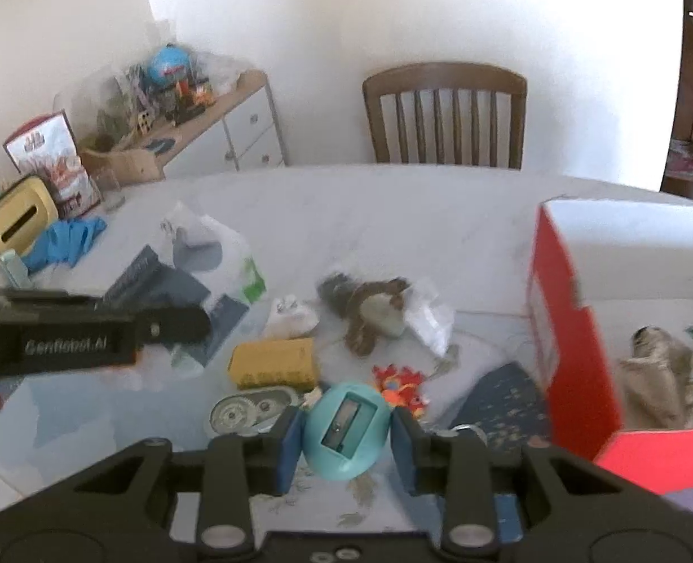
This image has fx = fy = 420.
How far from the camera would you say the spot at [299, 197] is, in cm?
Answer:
60.0 cm.
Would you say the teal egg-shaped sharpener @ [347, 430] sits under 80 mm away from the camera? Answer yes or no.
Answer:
No.
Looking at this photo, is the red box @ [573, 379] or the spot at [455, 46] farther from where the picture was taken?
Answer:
The spot at [455, 46].
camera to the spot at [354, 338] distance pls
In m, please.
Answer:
0.354 m.
